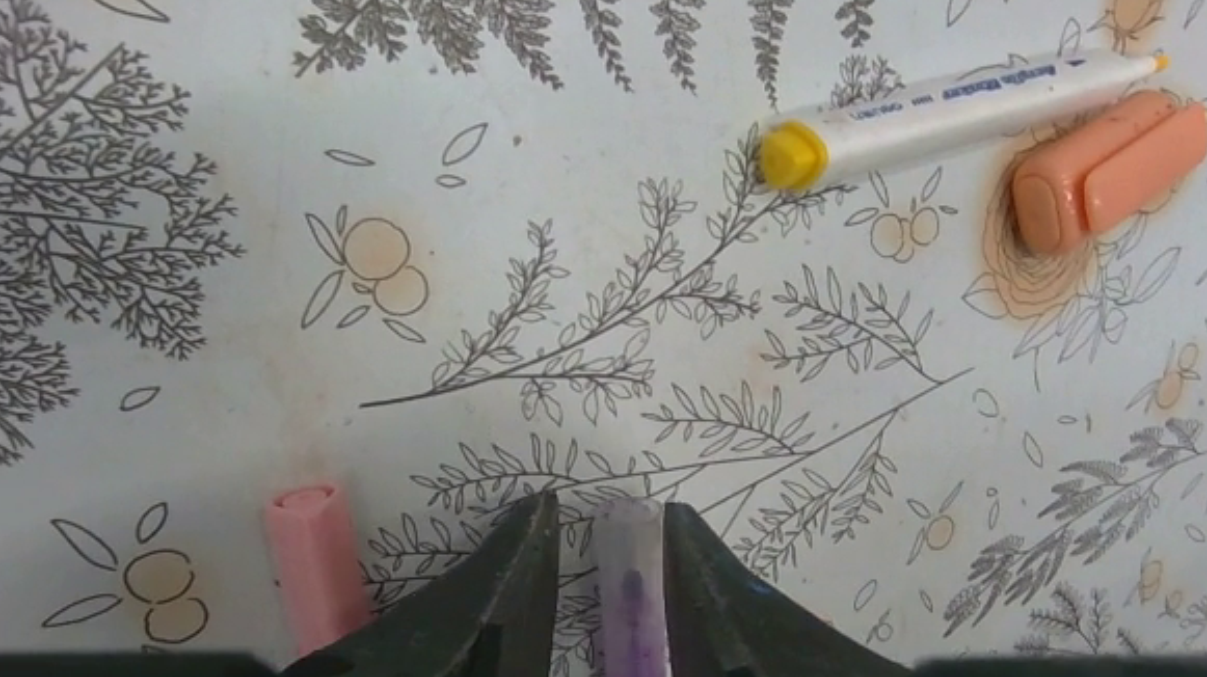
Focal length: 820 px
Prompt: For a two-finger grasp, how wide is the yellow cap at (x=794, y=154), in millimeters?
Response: 12 millimeters

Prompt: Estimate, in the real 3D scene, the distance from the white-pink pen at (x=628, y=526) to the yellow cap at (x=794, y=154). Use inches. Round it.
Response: 3 inches

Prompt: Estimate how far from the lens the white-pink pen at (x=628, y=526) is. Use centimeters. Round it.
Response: 16 centimeters

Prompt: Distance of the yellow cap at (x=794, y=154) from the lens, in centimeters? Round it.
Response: 15 centimeters

